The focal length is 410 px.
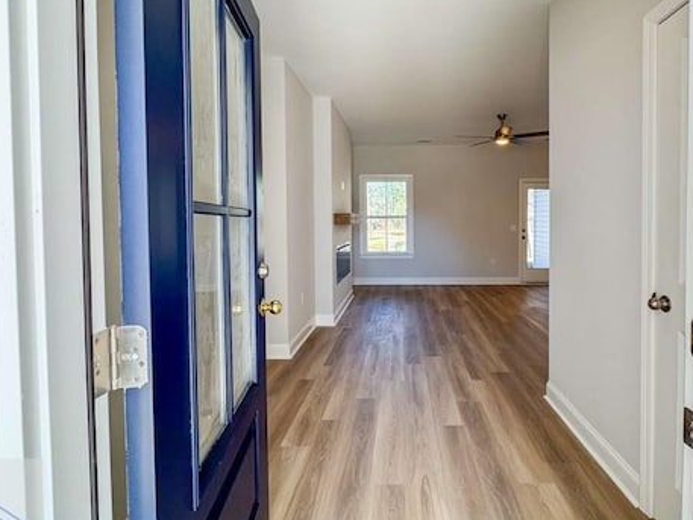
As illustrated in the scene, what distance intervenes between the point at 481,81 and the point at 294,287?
9.48 ft

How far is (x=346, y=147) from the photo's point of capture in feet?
20.8

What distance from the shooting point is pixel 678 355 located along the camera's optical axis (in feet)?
4.56

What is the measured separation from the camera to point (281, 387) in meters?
3.22

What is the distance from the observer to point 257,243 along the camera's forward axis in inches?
61.5

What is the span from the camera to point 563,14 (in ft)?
7.45

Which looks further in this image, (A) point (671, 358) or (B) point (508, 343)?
(B) point (508, 343)

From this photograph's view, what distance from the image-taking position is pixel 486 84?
13.8 ft

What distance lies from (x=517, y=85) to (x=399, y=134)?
9.12ft

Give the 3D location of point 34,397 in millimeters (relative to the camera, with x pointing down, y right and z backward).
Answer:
(181, -413, -620)

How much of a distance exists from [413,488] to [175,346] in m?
1.51

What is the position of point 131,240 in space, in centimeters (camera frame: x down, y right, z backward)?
(-4, -36, -74)

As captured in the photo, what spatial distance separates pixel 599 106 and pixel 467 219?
5903 mm

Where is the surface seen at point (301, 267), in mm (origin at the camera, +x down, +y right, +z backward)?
(58, -440, -4344)

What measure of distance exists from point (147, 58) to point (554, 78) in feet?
8.41

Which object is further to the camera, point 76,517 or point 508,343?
point 508,343

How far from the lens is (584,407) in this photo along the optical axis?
216 cm

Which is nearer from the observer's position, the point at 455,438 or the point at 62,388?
the point at 62,388

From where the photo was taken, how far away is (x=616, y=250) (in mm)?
1798

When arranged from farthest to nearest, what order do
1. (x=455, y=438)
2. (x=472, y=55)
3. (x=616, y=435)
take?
(x=472, y=55), (x=455, y=438), (x=616, y=435)

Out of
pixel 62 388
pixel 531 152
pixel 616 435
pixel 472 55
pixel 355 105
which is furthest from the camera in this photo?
pixel 531 152

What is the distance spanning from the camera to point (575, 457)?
2.06m

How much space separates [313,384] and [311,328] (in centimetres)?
154
